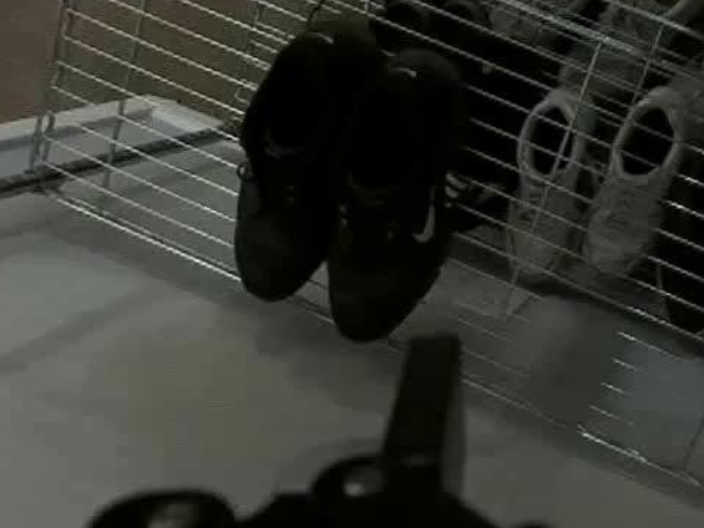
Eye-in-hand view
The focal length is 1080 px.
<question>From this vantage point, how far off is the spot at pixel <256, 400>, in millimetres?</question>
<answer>1121 millimetres</answer>
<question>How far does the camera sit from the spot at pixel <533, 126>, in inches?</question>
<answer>59.0 inches</answer>
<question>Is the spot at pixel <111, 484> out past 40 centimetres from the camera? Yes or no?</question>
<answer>Yes</answer>
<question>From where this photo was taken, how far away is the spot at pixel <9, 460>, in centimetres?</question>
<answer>94.8 centimetres</answer>
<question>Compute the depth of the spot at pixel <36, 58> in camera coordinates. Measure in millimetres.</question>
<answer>2021 millimetres</answer>
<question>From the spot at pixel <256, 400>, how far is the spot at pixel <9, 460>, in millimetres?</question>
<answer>250 millimetres</answer>
